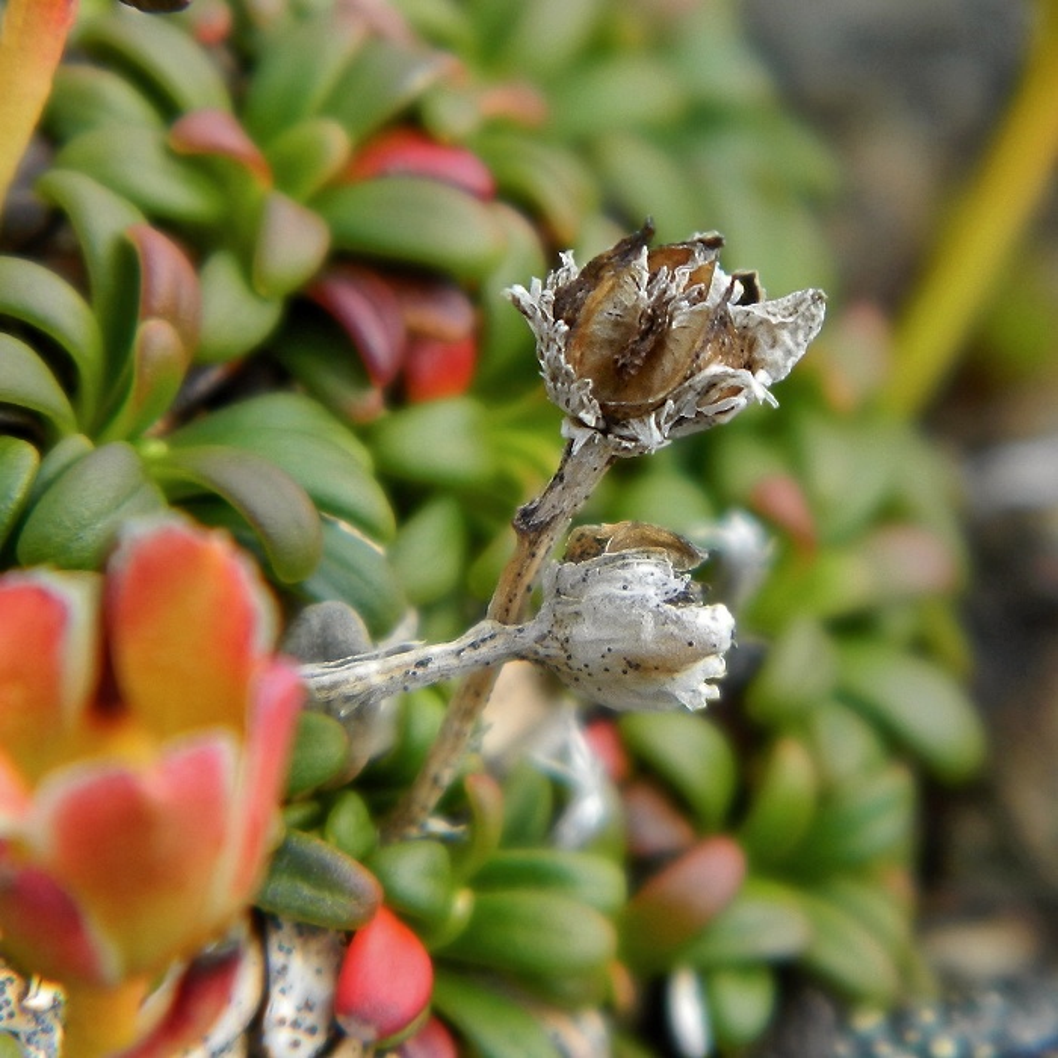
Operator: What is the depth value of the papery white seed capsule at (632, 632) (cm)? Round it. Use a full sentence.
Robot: The papery white seed capsule at (632, 632) appears at a camera distance of 5 cm.
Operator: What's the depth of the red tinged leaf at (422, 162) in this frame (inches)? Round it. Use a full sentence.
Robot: Relative to the camera, the red tinged leaf at (422, 162) sits at a depth of 3 in.
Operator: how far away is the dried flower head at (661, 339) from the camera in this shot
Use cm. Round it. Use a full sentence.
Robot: Measured from the camera, the dried flower head at (661, 339) is 5 cm away.
